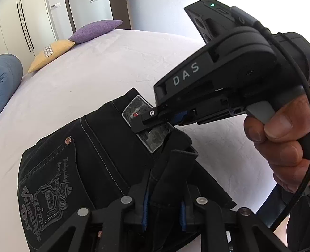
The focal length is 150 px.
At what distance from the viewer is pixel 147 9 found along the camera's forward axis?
157.1 cm

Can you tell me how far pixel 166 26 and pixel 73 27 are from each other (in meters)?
2.096

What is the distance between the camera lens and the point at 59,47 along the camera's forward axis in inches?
32.50

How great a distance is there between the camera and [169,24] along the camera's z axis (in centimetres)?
148.7

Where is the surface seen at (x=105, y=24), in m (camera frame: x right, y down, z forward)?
(-0.394, -0.787, 0.880)

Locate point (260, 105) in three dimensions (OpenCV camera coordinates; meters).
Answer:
(0.080, -0.017, 0.090)

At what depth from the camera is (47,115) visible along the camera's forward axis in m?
0.357

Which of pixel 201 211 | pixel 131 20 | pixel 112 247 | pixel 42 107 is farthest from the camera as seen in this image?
pixel 131 20

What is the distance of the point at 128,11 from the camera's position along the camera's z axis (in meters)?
1.823

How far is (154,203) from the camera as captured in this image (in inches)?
3.19

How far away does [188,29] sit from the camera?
1.328 m

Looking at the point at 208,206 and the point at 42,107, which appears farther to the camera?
the point at 42,107

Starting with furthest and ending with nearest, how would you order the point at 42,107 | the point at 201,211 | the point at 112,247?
the point at 42,107 > the point at 201,211 > the point at 112,247

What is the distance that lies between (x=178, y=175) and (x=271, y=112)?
8.2 centimetres

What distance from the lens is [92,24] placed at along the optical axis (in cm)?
87.6

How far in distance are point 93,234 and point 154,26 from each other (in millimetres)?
2217

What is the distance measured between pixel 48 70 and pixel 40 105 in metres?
0.447

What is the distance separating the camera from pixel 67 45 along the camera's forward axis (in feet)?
2.801

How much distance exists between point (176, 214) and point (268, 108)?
0.100 metres

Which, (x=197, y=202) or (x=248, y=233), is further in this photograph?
(x=197, y=202)

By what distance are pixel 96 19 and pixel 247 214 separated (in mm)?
3756

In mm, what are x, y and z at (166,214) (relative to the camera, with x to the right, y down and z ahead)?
(6, 55, 79)

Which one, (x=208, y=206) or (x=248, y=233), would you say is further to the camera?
(x=208, y=206)
